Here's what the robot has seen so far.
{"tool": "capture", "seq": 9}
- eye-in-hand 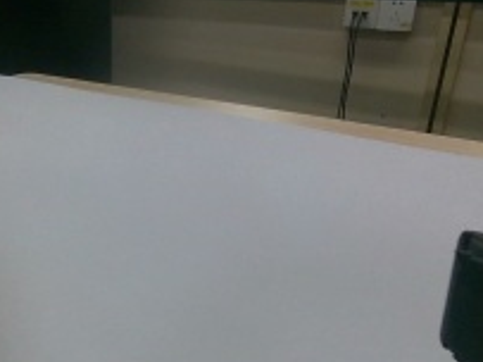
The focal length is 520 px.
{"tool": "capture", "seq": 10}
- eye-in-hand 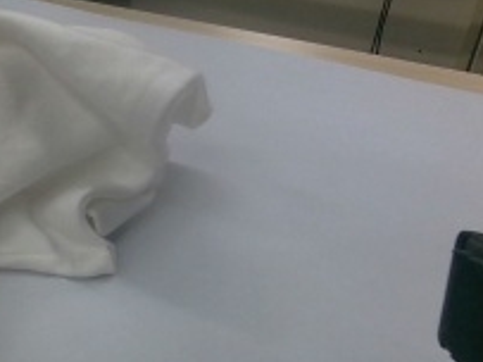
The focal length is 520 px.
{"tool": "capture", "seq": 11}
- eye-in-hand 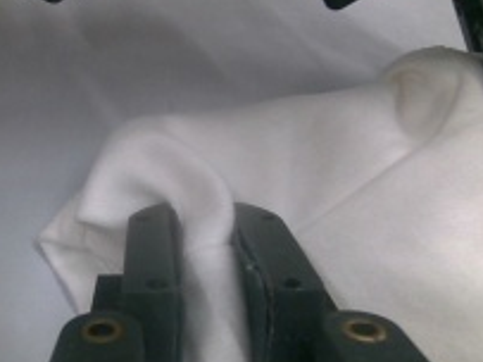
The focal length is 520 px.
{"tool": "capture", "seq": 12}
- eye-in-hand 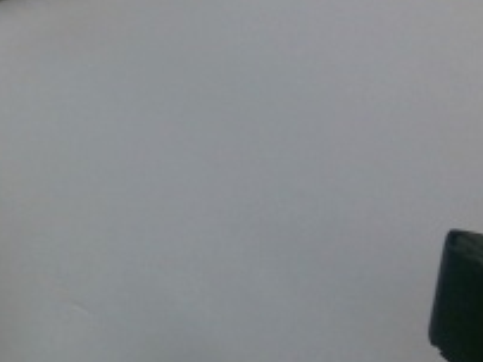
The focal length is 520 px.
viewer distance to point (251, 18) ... 35.7 centimetres
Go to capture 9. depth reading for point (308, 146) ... 43.5 centimetres
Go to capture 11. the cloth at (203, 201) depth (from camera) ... 10.7 centimetres
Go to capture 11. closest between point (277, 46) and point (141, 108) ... point (141, 108)
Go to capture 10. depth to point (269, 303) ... 20.2 centimetres
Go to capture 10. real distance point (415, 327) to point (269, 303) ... 5.2 centimetres
